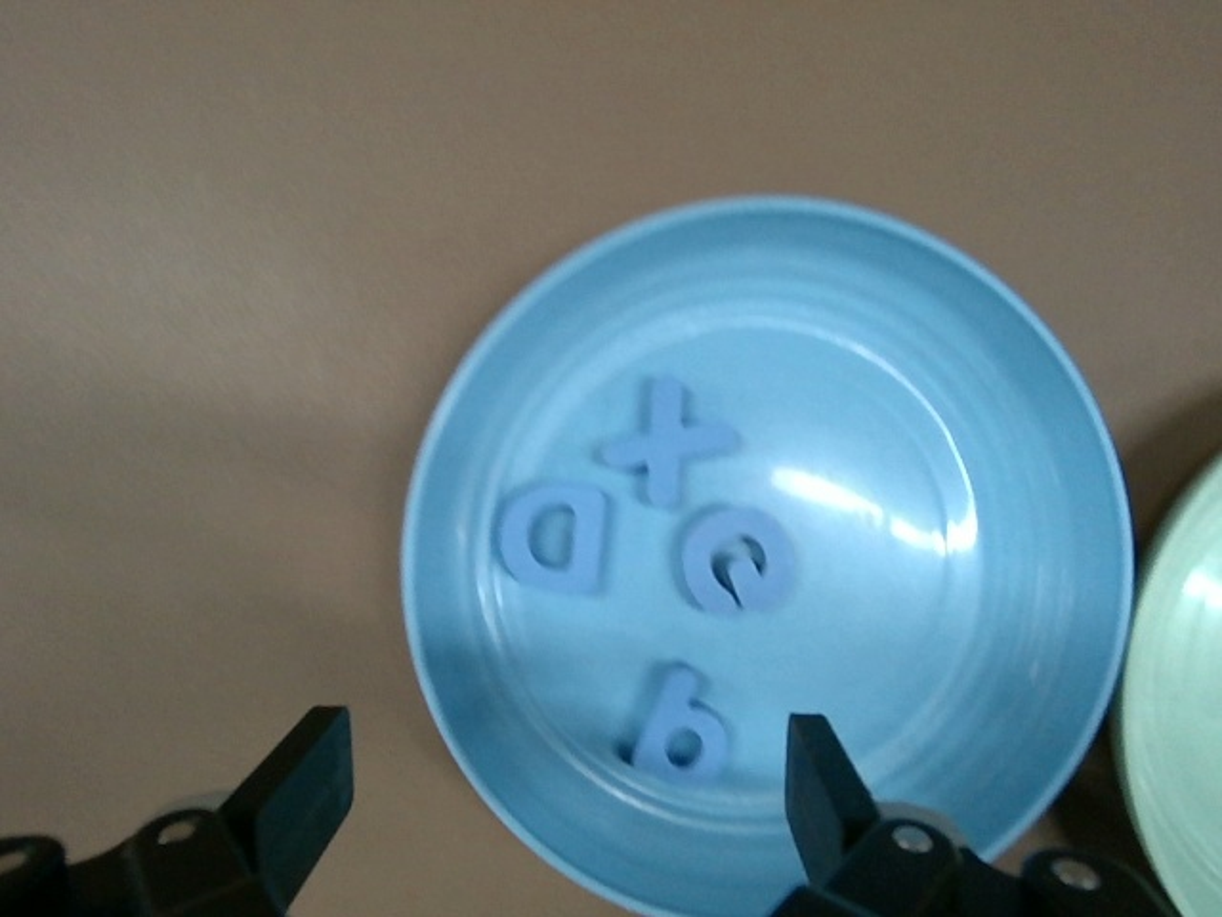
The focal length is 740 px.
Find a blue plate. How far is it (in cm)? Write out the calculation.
Position in the image: (955, 631)
Endpoints: (408, 642), (1115, 463)
Span in the image = √((1115 - 408)² + (642 - 463)²) = 729 px
Real span ≈ 19.5 cm
Depth = focal length · real span / span in the image = 740 · 19.5 / 729 = 19.8 cm
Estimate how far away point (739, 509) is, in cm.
21.2
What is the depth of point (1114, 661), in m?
0.20
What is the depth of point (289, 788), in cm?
12.2
